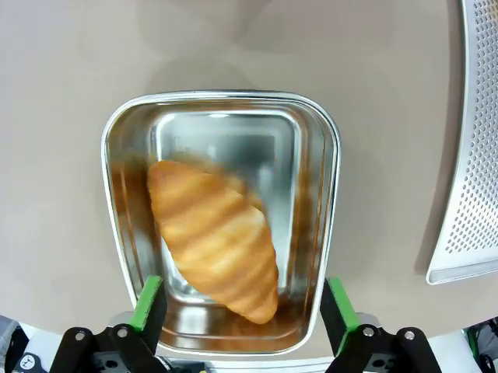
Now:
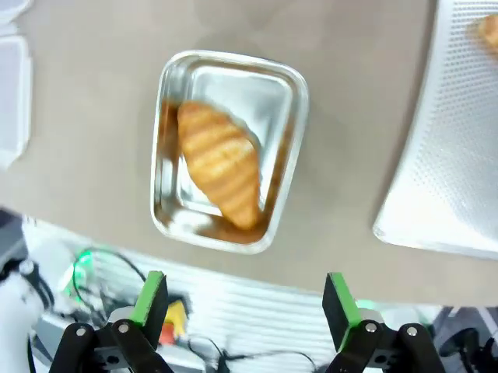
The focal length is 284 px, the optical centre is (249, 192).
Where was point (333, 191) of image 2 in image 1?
[372, 243]
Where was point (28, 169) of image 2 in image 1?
out of view
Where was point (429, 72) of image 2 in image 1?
[471, 67]
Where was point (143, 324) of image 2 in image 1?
on the gripper
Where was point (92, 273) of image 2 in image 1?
hidden
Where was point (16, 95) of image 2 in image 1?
out of view
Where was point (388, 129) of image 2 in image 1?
[433, 151]
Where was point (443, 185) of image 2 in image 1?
[493, 200]
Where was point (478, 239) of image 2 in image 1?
out of view
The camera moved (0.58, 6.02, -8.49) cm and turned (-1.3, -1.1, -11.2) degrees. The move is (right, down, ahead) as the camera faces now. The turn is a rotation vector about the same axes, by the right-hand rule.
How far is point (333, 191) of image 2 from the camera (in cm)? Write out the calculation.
Same point in image 1: (372, 243)
Lens distortion: too large to triangulate
Depth ~ 31.1 cm
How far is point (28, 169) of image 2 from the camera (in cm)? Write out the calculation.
Same point in image 1: out of view, so can't triangulate
Depth ~ 34.4 cm
